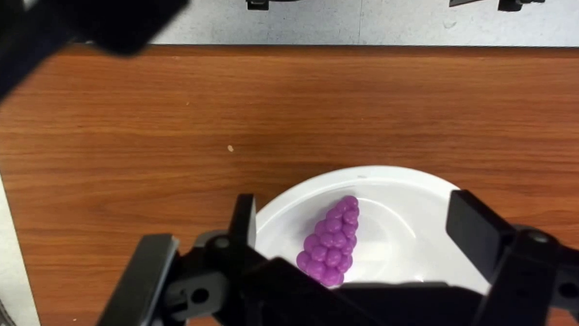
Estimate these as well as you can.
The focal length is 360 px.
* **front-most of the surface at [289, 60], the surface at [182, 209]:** the surface at [289, 60]
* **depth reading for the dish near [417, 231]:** 29 cm
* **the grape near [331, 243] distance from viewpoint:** 28 cm
